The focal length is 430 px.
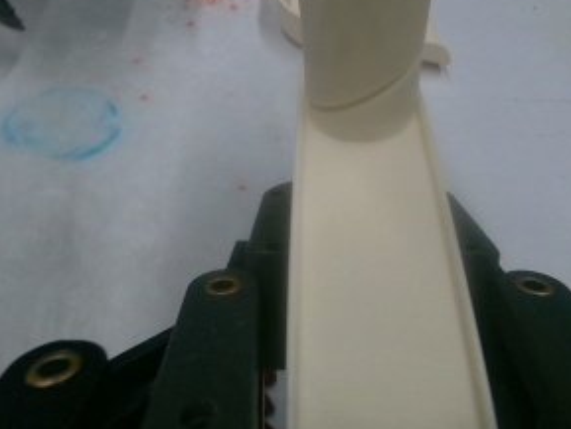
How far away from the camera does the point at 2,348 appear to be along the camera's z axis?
138mm

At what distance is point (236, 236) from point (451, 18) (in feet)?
0.753

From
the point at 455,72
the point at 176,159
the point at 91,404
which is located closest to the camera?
the point at 91,404

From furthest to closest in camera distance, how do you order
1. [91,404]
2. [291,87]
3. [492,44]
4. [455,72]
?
[492,44] > [455,72] > [291,87] > [91,404]

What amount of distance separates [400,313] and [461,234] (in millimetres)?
24

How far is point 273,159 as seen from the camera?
0.637 ft

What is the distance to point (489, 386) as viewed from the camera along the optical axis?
0.062 metres

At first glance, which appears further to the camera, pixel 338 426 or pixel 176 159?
pixel 176 159

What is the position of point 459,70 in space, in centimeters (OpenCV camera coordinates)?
(10.6, -8.8, 25.1)

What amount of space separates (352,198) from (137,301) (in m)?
0.095

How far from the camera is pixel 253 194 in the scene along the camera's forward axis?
18.2 cm

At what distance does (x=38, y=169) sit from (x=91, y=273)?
0.185 feet

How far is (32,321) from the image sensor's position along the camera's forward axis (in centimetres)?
14.4

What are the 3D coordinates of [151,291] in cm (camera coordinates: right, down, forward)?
(-4.6, 2.7, 15.3)

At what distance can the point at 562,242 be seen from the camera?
0.181 meters

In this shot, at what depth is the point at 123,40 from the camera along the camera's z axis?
235mm

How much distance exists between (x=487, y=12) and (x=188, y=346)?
1.078ft

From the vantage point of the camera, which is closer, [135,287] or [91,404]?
[91,404]

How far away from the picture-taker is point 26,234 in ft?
0.533

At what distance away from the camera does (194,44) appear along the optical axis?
0.784ft

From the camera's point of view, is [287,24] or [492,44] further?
[492,44]

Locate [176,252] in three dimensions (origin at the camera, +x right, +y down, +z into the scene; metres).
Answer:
(-0.040, 0.014, 0.163)

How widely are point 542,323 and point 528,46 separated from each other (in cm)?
28.2
